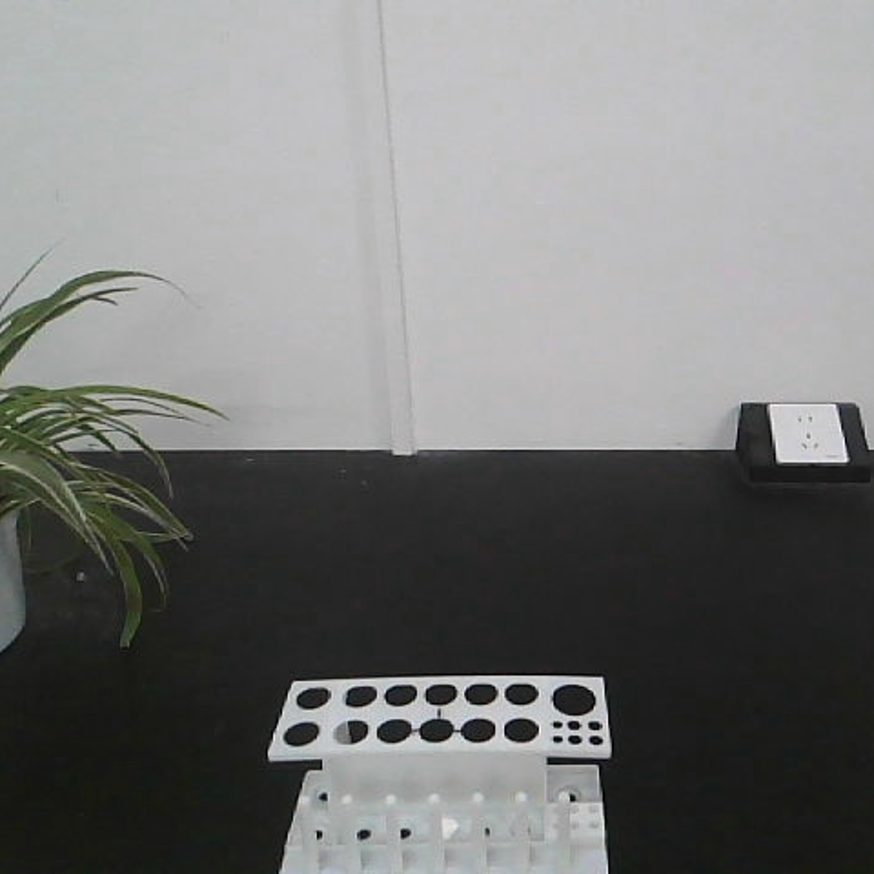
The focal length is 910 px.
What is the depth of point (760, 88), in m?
0.98
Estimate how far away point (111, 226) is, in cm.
104.8
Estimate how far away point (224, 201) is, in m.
1.03
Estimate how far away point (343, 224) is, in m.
1.03
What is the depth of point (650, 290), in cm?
106.6
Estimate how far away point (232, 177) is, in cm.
102.3
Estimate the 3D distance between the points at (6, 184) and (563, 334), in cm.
65.4
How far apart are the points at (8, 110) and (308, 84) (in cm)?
32.6
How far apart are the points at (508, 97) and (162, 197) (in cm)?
41.2
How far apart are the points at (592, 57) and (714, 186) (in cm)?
19.3
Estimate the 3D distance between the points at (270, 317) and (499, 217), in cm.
30.2
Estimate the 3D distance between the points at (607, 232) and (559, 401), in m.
0.22
